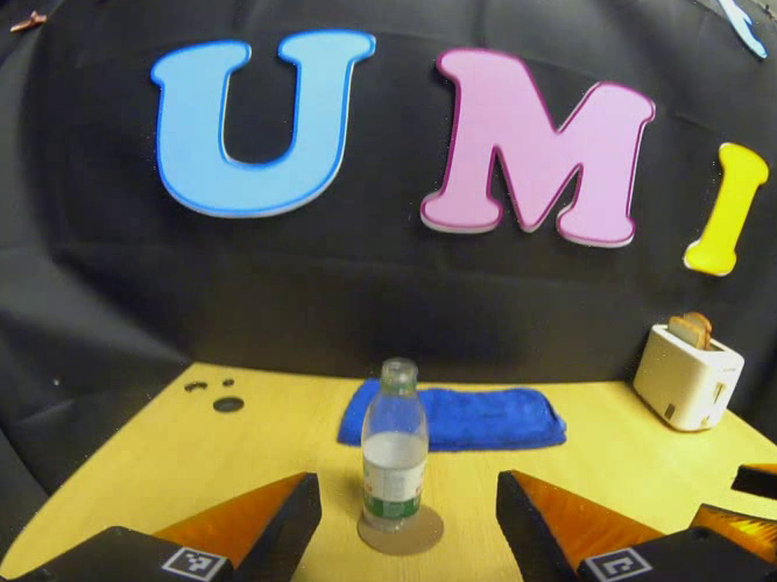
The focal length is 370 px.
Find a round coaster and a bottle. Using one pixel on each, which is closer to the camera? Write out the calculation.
Round coaster: at (418, 536), depth ≈ 30.8 cm
Bottle: at (393, 433), depth ≈ 24.4 cm
Comparison: 24.4 < 30.8
Answer: bottle
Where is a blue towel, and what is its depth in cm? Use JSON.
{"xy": [507, 419], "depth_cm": 49.3}
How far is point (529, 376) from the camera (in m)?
0.591
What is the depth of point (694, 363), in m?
0.454
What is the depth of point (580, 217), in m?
0.465
